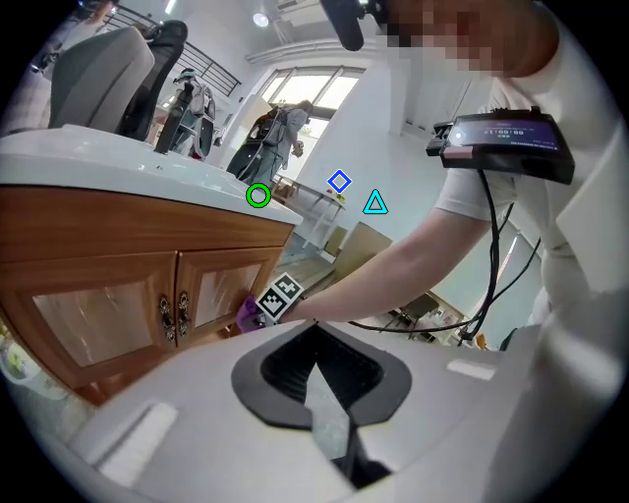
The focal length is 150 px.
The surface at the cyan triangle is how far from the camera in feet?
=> 7.7 ft
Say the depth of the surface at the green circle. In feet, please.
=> 1.4 ft
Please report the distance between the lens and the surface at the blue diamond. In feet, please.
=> 8.3 ft
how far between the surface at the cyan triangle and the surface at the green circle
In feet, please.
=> 7.7 ft
